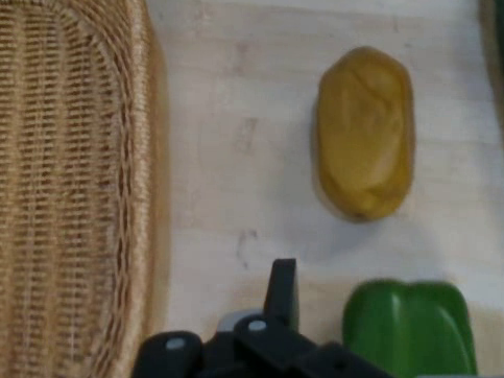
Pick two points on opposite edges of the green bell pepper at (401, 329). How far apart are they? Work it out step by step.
Physical size ~ 5.8 cm
Edge pixels: (343, 336), (469, 322)
Size in pixels = sqrt((469 - 343)**2 + (336 - 322)**2) = 127 px
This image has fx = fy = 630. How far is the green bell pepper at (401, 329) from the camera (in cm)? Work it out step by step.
Distance = focal length * physical size / size in pixels = 630 * 5.8 / 127 = 28.8 cm
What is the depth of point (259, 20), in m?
0.393
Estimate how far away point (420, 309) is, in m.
0.286
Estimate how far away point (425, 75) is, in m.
0.371
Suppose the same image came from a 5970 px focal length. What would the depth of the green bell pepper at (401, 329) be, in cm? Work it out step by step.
Distance = focal length * physical size / size in pixels = 5970 * 5.8 / 127 = 272.6 cm
